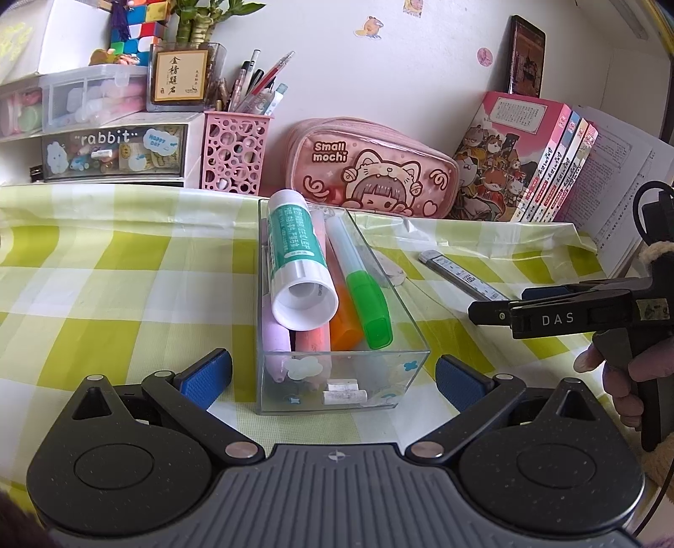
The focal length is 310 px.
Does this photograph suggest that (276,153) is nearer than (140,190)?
No

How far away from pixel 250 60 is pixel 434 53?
259 mm

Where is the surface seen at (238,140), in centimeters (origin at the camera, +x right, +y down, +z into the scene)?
(-10.9, -16.0, 31.3)

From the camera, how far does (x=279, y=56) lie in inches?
12.41

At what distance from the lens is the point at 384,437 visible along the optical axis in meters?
0.140

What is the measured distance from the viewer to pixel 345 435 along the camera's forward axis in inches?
5.40

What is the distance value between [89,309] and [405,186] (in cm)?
35.0

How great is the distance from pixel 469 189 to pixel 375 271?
0.313m

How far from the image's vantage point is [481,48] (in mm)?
349

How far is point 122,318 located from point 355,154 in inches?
11.00

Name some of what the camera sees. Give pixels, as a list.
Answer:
- clear rectangular plastic organiser box (343, 371)

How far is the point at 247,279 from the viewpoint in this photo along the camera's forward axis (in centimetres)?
22.4

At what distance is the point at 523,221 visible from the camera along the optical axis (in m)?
0.345

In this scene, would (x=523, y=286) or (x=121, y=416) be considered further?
(x=523, y=286)

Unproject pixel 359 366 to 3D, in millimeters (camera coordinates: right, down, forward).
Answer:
(10, 34, 128)

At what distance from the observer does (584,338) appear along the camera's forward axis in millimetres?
254

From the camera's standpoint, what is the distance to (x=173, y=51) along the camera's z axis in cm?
22.4
